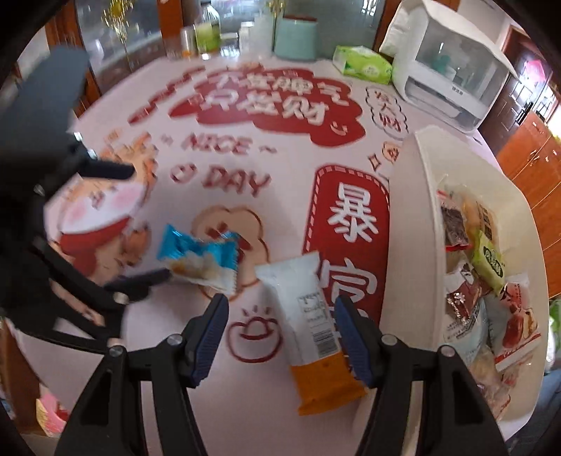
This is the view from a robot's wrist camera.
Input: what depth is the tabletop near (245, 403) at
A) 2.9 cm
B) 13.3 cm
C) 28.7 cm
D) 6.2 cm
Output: B) 13.3 cm
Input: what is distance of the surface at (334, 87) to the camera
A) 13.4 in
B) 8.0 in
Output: A) 13.4 in
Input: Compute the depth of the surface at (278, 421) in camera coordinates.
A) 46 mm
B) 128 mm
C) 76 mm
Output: B) 128 mm
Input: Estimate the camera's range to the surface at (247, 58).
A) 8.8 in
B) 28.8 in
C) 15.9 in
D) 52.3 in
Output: C) 15.9 in
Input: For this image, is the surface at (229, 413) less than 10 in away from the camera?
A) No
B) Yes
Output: B) Yes
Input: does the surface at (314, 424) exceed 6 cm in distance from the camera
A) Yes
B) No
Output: A) Yes
